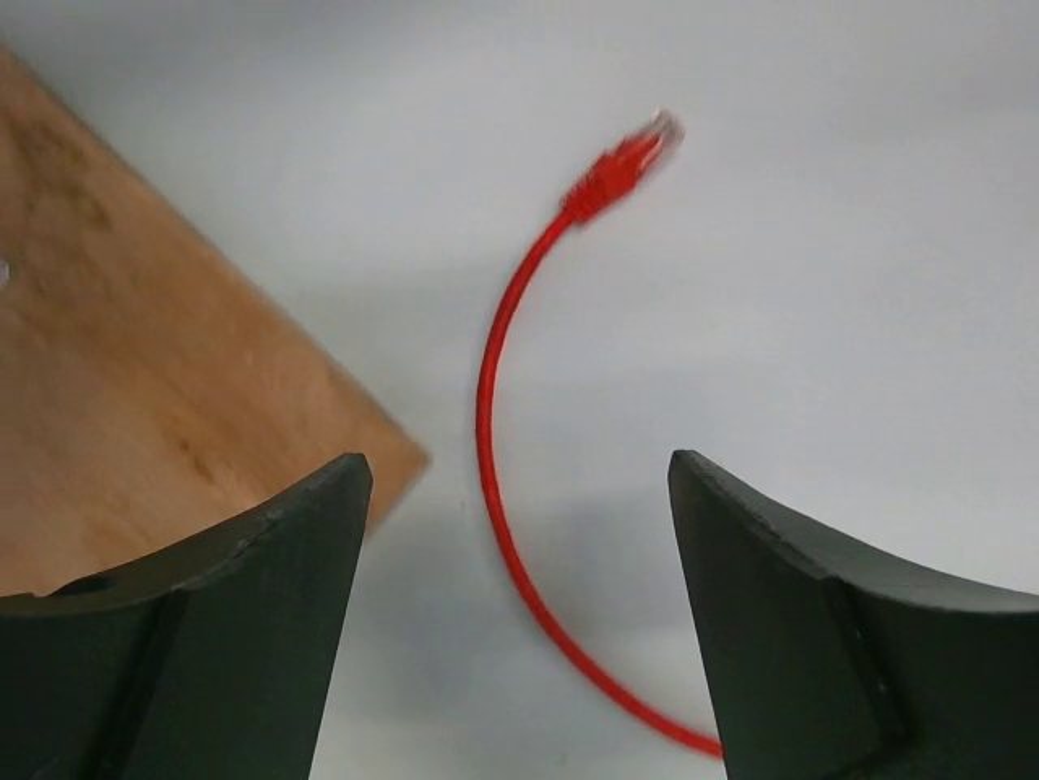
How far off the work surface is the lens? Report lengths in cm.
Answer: 20.9 centimetres.
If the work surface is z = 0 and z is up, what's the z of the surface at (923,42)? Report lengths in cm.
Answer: 0.0 centimetres.
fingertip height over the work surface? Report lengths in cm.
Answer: 6.2 centimetres.
